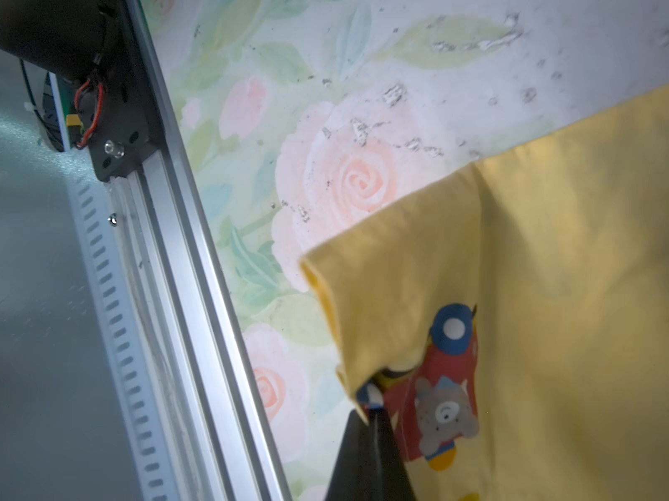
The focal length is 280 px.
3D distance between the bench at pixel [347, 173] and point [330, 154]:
1.7 cm
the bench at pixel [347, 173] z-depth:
16.3 cm
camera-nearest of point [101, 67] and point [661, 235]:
Point [661, 235]
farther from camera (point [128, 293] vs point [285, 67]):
Point [128, 293]
